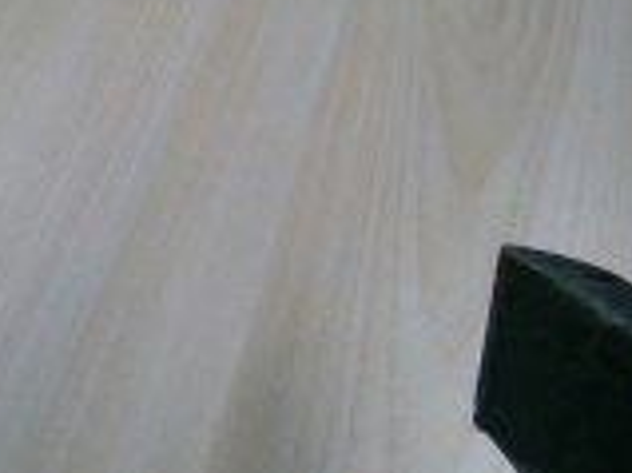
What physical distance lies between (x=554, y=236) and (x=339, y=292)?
50 millimetres

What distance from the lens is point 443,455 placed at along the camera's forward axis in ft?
0.545

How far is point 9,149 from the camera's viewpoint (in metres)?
0.188

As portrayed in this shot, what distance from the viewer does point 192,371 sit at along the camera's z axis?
6.51 inches

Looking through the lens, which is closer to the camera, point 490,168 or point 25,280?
point 25,280

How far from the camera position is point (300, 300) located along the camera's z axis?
17.9cm

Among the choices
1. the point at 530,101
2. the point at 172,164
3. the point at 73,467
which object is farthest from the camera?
the point at 530,101

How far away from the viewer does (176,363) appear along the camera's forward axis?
0.544 ft

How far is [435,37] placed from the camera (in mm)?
231

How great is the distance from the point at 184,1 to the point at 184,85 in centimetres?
3.0

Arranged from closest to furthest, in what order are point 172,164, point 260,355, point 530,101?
point 260,355 < point 172,164 < point 530,101

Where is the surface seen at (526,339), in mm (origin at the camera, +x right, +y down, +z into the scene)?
(22, 12, 103)

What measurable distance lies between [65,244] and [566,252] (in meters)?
0.106

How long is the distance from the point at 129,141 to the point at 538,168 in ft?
0.304

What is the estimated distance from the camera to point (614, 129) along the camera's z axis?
0.729ft

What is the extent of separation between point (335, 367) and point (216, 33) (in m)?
0.095

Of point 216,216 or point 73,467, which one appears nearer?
point 73,467

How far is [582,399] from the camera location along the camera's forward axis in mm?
94

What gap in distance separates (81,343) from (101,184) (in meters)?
0.040

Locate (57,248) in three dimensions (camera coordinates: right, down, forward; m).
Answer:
(-0.054, 0.002, 0.175)

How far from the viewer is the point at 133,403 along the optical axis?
0.159 meters

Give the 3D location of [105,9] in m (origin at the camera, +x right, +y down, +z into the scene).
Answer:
(-0.054, -0.059, 0.218)

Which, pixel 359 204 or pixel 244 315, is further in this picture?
pixel 359 204
